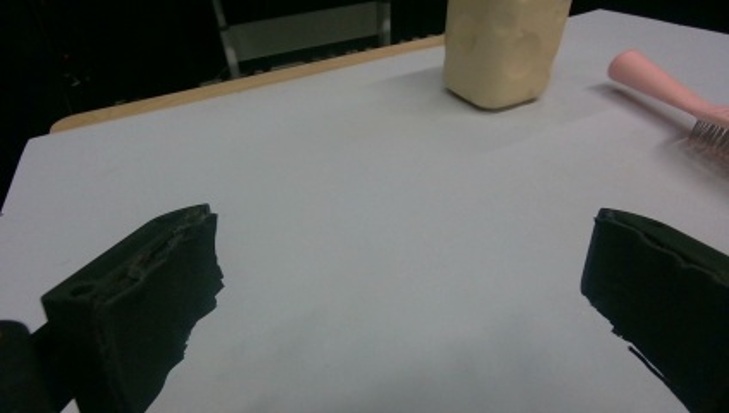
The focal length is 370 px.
<question>What's the camera-distance offset of the spot at pixel x=164, y=28 beyond the spot at pixel x=441, y=315?</question>
<answer>126.4 cm</answer>
<question>The spot at pixel x=239, y=229 or the spot at pixel x=136, y=81: which one is farther away from the camera?</question>
<answer>the spot at pixel x=136, y=81</answer>
<question>I'd like to know which is nearer the camera: the spot at pixel x=327, y=260 or the spot at pixel x=698, y=252.</question>
<answer>the spot at pixel x=698, y=252</answer>
<question>For this image, determine the depth of the spot at pixel x=633, y=307.</question>
<answer>7.6 cm</answer>
